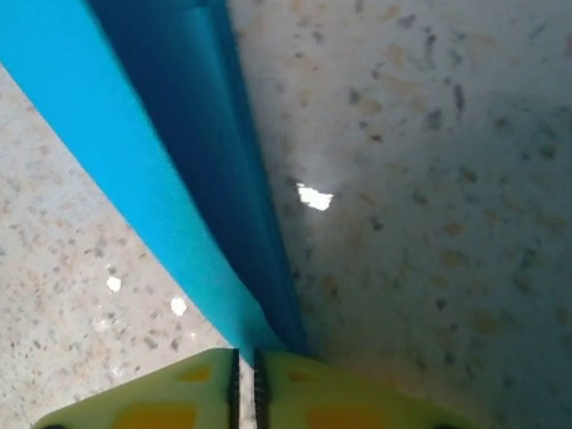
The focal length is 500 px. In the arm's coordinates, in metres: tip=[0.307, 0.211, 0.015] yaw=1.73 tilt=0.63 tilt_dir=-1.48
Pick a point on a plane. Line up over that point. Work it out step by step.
Plane: pixel (126, 134)
Spot straight below the gripper: (271, 349)
Gap right in the picture ≈ -0.030 m
Gap up in the picture ≈ 0.041 m
Picture right, in the arm's axes = (cos(yaw), sin(yaw)) = (cos(1.73), sin(1.73)) = (-0.159, 0.987)
Picture up, in the arm's axes = (-sin(yaw), cos(yaw)) = (-0.987, -0.159)
Move = gap right × picture right + gap up × picture up = -0.030 × (-0.159, 0.987) + 0.041 × (-0.987, -0.159) = (-0.036, -0.036) m
New position = tip + move = (0.307, 0.211) + (-0.036, -0.036) = (0.271, 0.175) m
Length of the move = √((-0.036)² + (-0.036)²) = 0.051 m
Lined up before the move (within 0.02 m)? 0.051 ≥ 0.02, so no
